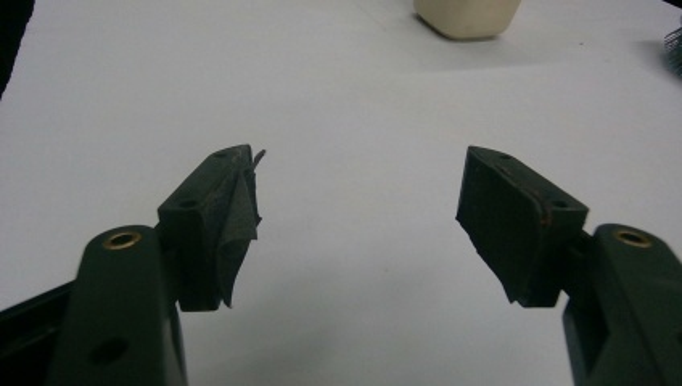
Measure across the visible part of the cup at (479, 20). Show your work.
Actual span ≈ 8.5 cm
Opposite edges: (422, 20), (512, 20)
Span in the image = 512 − 422 = 90 px
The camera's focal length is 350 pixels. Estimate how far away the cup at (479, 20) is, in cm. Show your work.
Distance from the camera = focal length × actual span ÷ span in the image = 350 × 8.5 ÷ 90 = 33.1 cm
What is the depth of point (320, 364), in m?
0.12
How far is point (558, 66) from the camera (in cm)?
33.0
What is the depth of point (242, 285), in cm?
13.9
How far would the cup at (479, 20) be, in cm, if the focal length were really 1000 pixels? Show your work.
Distance from the camera = focal length × actual span ÷ span in the image = 1000 × 8.5 ÷ 90 = 94.4 cm
